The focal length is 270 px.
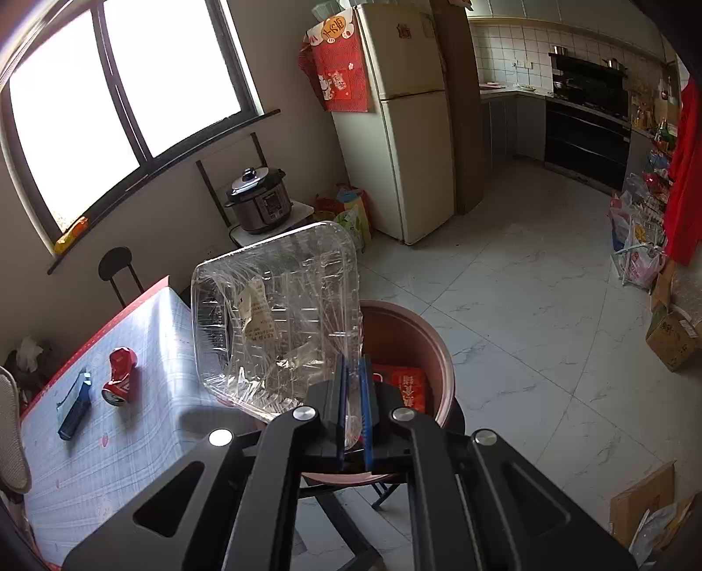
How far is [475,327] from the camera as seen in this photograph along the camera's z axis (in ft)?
3.586

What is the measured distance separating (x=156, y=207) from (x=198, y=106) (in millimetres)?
623

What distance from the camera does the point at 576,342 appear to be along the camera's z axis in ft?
2.882

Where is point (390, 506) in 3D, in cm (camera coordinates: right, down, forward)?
(13.6, 71.0, 68.0)

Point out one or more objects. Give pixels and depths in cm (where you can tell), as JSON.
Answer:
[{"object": "brown bin", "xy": [434, 351], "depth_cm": 32.8}, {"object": "crushed red can", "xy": [120, 374]}]

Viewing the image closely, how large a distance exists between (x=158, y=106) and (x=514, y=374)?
2.141 metres

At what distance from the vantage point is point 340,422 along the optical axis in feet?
0.260

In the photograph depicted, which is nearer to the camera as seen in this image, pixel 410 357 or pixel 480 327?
pixel 410 357

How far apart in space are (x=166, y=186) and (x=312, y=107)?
37.17 inches

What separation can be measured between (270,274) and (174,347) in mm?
317

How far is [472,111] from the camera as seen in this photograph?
126.0 cm

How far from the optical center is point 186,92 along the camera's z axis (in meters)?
0.974

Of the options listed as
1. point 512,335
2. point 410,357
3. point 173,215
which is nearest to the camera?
point 410,357

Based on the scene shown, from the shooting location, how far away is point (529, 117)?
1777 millimetres

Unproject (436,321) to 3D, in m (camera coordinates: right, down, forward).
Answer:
(0.393, 0.131, 1.169)

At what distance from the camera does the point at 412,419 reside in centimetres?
7.4

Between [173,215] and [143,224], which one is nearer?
[143,224]

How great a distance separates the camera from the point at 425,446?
6.1 centimetres
